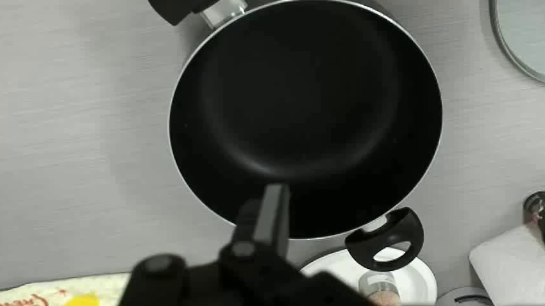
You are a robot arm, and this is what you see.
Point column 410, row 280 sits deeper in the scene than point column 4, row 109, by 13.7 cm.
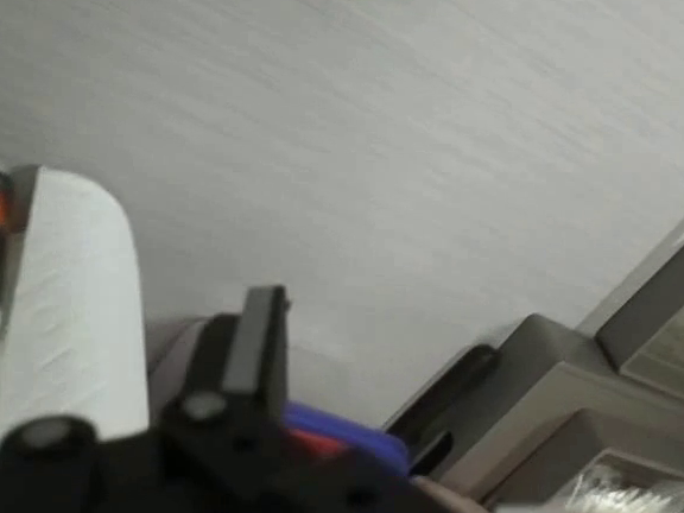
Point column 340, row 359 sits deeper in the scene than point column 13, row 392, by 23.2 cm.
